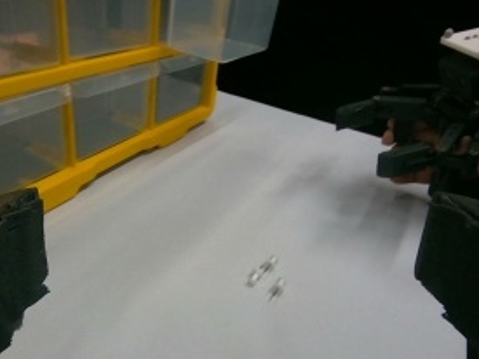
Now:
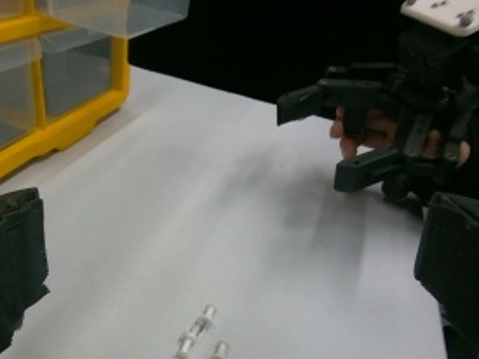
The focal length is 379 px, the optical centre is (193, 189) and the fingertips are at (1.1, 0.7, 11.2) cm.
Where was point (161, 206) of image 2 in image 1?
[237, 191]
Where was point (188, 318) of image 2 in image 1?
[256, 262]
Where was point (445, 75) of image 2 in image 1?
[476, 92]
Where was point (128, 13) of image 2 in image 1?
[222, 44]
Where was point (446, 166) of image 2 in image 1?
[470, 160]
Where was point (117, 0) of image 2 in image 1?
[213, 36]
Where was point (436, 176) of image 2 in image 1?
[462, 169]
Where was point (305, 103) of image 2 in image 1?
[360, 113]
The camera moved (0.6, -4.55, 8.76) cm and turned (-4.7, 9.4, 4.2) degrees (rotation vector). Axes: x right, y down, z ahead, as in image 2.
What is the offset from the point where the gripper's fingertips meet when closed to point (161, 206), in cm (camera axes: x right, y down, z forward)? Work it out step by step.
Same point in image 1: (237, 191)
Lens distortion: small
With the camera's turn undone = (237, 191) rotated by (4.7, -9.4, -4.2) degrees = (174, 159)
Disparity in y = 159 - 206 = -47 px
Pixels from centre = 159 - 189 = -30 px
Depth = (focal length * move down - pixels from centre * move ahead) / disparity = (379 * (-4.55) - (-30) * 8.76) / (-47) = (-1724.45 - (-262.8)) / (-47) = -1461.65 / (-47) = 31.1 cm
Right of the camera = (x - centre x) * depth / focal length = (161 - 193) * 31.1 / 379 = -2.6 cm
Down from the camera = (y - centre y) * depth / focal length = (206 - 189) * 31.1 / 379 = 1.4 cm
Offset = (right, down, depth) - fingertips = (-2.6, 1.4, 31.1) - (1.1, 0.7, 11.2) = (-3.7, 0.7, 19.9) cm
Would the fingertips close on that exact spot? no
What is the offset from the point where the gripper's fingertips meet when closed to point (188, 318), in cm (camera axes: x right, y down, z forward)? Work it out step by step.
Same point in image 1: (256, 262)
Lens distortion: small
With the camera's turn undone = (256, 262) rotated by (4.7, -9.4, -4.2) degrees = (197, 227)
Disparity in y = 227 - 318 = -91 px
Pixels from centre = 227 - 189 = 38 px
Depth = (focal length * move down - pixels from centre * move ahead) / disparity = (379 * (-4.55) - 38 * 8.76) / (-91) = (-1724.45 - 332.88) / (-91) = -2057.33 / (-91) = 22.6 cm
Right of the camera = (x - centre x) * depth / focal length = (188 - 193) * 22.6 / 379 = -0.3 cm
Down from the camera = (y - centre y) * depth / focal length = (318 - 189) * 22.6 / 379 = 7.7 cm
Offset = (right, down, depth) - fingertips = (-0.3, 7.7, 22.6) - (1.1, 0.7, 11.2) = (-1.4, 7.0, 11.4) cm
Would the fingertips close on that exact spot? no
